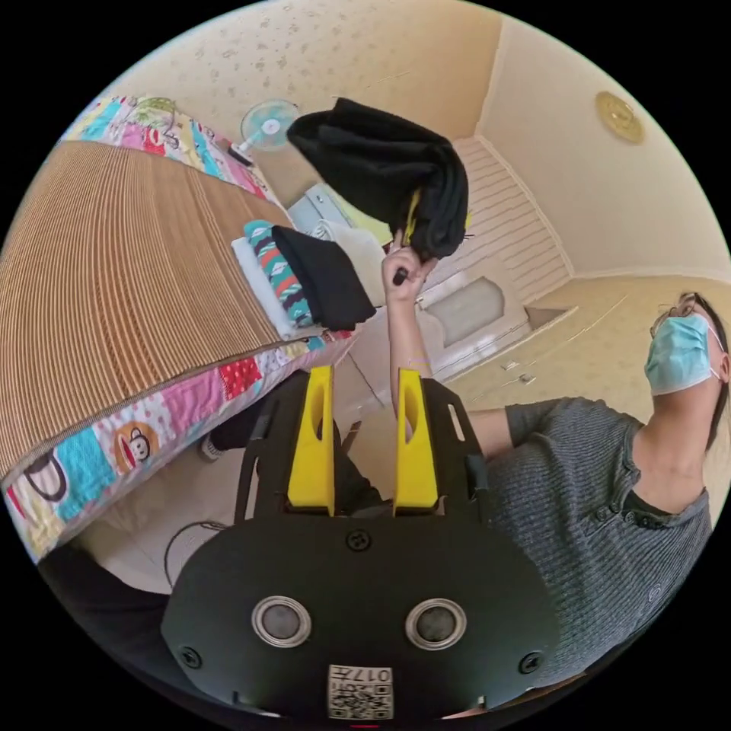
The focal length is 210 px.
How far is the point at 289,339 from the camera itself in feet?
2.272

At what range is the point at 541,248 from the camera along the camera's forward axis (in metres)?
2.251

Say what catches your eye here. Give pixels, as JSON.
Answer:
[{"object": "striped mat", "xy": [114, 266]}, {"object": "fan", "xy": [266, 126]}, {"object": "person", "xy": [594, 495]}, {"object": "black pants", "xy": [381, 164]}, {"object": "cable", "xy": [167, 559]}]

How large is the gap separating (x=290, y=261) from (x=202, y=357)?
374 mm

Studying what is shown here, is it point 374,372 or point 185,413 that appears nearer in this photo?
point 185,413

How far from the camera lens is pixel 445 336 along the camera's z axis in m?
2.898

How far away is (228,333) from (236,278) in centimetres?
24.2

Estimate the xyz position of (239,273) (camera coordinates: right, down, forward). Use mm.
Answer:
(-434, -333, 595)

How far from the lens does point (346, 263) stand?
69.7 cm

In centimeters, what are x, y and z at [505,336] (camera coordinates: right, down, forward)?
(193.9, -53.0, 266.0)

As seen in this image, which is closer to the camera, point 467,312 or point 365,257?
point 365,257

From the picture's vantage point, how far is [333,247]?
0.673 meters

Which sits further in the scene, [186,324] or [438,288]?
[438,288]

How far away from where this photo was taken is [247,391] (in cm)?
47.8

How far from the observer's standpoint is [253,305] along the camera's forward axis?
605 millimetres

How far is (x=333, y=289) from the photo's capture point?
0.612 metres

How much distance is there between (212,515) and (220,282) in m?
0.984

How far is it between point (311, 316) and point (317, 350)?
0.868 ft
